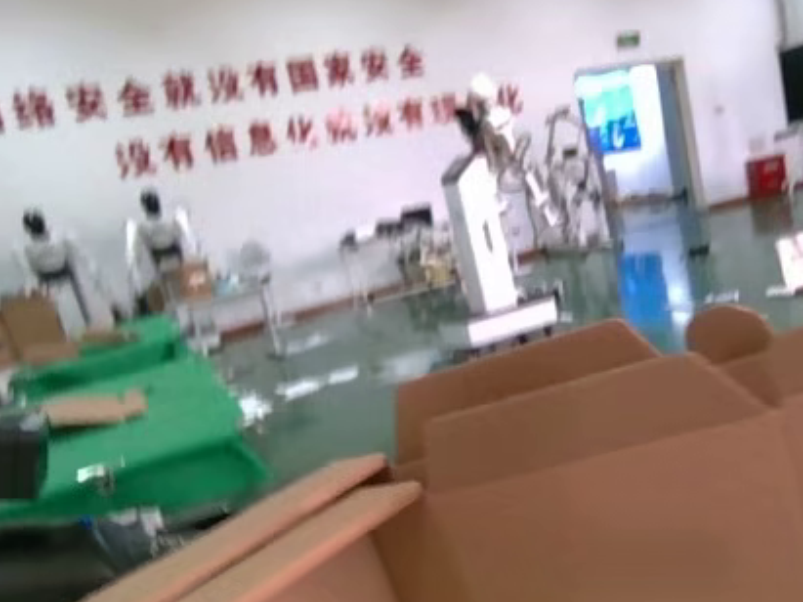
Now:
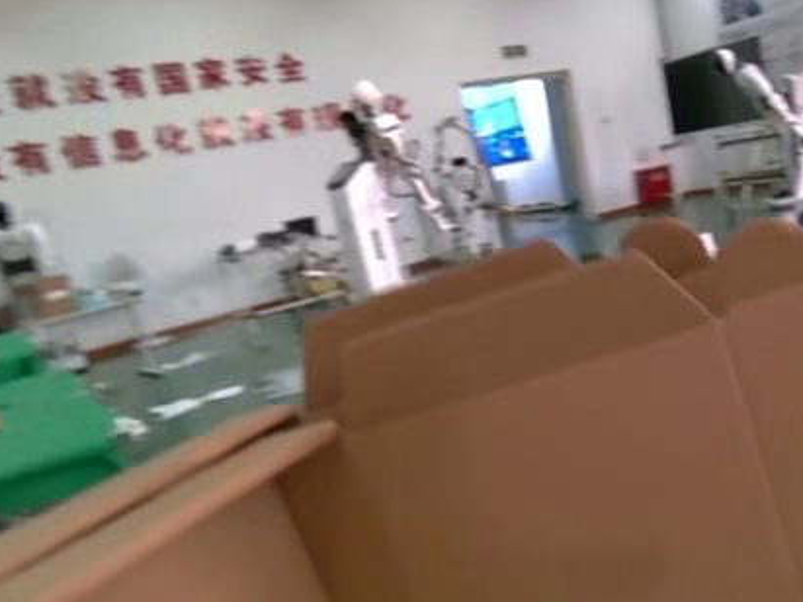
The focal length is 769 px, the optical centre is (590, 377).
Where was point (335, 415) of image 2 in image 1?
[419, 475]
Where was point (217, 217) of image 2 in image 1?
[340, 205]
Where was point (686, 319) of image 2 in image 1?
[741, 409]
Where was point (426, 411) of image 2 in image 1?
[500, 479]
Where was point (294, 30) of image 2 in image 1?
[415, 26]
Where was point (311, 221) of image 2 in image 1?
[427, 210]
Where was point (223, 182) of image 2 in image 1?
[347, 173]
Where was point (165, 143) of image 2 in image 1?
[295, 136]
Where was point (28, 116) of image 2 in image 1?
[176, 112]
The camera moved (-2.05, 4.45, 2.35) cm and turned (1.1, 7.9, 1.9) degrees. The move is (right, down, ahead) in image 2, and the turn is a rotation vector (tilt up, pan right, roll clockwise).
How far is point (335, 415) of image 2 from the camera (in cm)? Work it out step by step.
Match in image 1: (419, 475)
Lens distortion: small
With the camera's turn undone = (419, 475) rotated by (-1.1, -7.9, -1.9) degrees = (307, 502)
Disparity in y = 502 − 415 = 87 px
Pixels from centre = 502 − 377 = 125 px
Depth = (focal length × move down − pixels from centre × move ahead) ÷ disparity = (769 × 4.45 − 125 × 2.35) ÷ 87 = (3422.05 − 293.75) ÷ 87 = 3128.3 ÷ 87 = 36.0 cm
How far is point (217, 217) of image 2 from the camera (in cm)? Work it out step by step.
Match in image 1: (340, 205)
Lens distortion: small
With the camera's turn undone = (340, 205) rotated by (-1.1, -7.9, -1.9) degrees = (212, 222)
Disparity in x = 212 − 217 = -5 px, too small to triangulate
Estimated depth ≈ 611.4 cm
